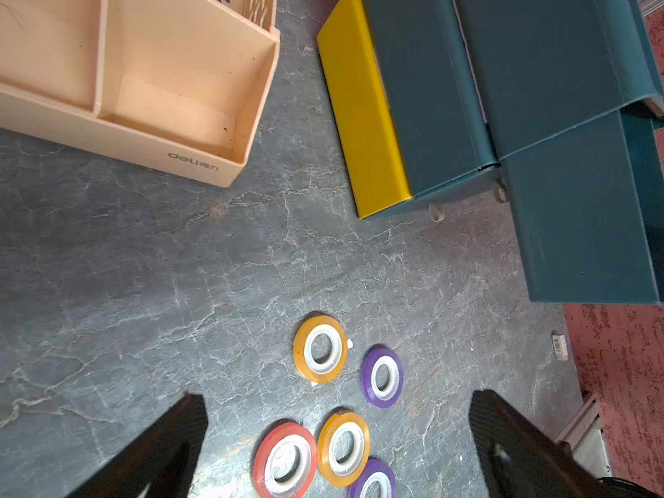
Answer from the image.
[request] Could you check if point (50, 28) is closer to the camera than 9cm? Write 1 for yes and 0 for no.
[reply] 0
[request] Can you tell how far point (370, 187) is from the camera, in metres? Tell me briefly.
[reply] Seen from the camera, point (370, 187) lies at a depth of 0.284m.
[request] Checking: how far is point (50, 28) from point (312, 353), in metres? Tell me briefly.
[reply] The estimated distance from point (312, 353) to point (50, 28) is 0.267m.
